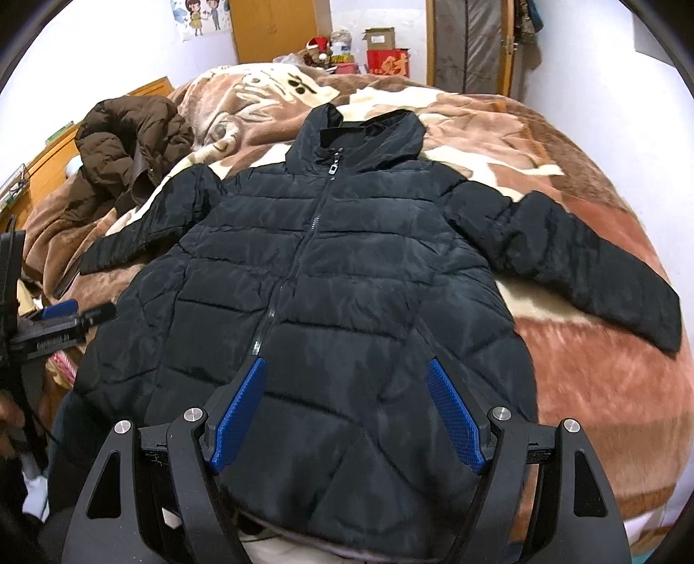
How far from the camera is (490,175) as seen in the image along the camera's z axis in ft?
1.44

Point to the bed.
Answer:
[599, 390]

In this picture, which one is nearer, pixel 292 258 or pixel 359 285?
pixel 359 285

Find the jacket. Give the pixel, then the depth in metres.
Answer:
[312,277], 0.298 metres

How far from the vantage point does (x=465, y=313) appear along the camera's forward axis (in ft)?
0.76

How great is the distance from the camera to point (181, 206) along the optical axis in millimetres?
388

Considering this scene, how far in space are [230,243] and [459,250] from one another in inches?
12.12

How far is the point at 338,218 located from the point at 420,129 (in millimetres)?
261

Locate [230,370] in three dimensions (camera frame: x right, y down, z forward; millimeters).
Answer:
(-109, 74, 228)

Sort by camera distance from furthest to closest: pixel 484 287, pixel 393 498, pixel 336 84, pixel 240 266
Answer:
pixel 336 84 → pixel 240 266 → pixel 484 287 → pixel 393 498

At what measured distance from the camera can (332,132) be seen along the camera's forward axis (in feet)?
1.48

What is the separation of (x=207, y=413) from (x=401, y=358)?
17.4cm

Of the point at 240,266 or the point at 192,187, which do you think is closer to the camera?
the point at 240,266

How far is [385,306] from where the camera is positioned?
0.844 ft

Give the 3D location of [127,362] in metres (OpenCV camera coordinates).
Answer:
(-0.252, 0.082, 0.223)

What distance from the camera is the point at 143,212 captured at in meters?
0.50

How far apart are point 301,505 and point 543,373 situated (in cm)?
26.5

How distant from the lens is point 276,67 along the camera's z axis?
26.27 inches

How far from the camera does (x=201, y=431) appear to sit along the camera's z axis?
0.07 meters
